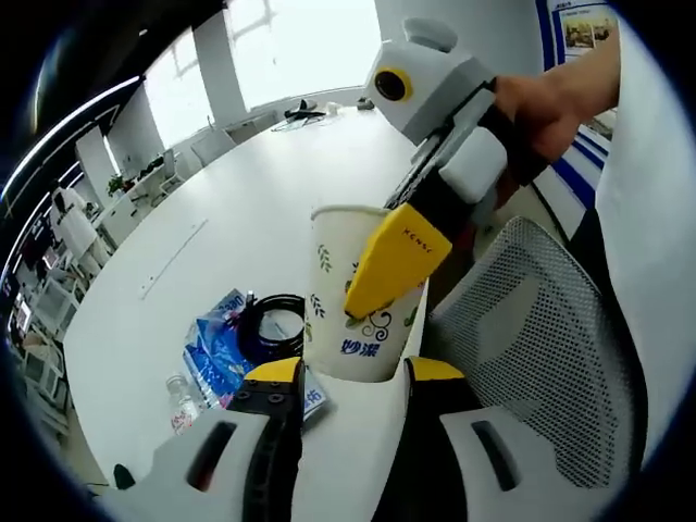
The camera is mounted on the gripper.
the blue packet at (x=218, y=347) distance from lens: 22.9 centimetres
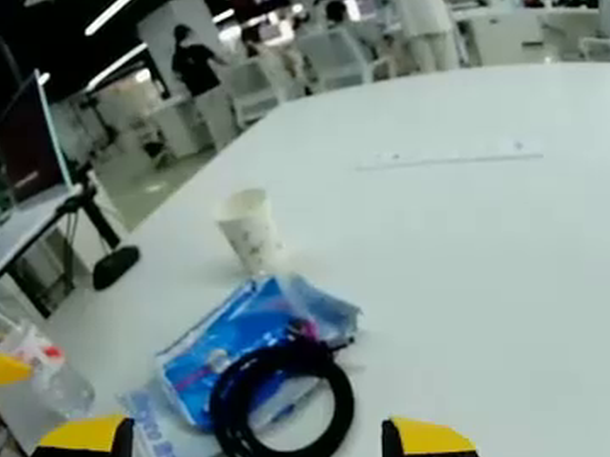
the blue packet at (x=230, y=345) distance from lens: 28.7 centimetres
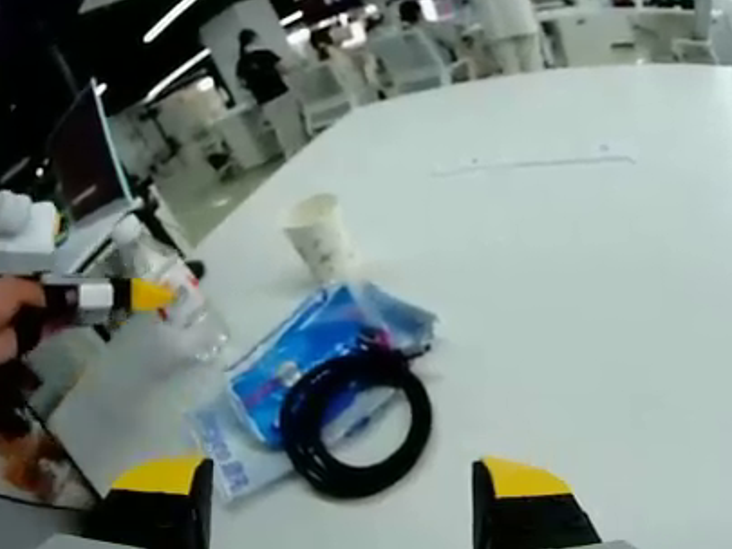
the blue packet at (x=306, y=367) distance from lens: 29.8 centimetres
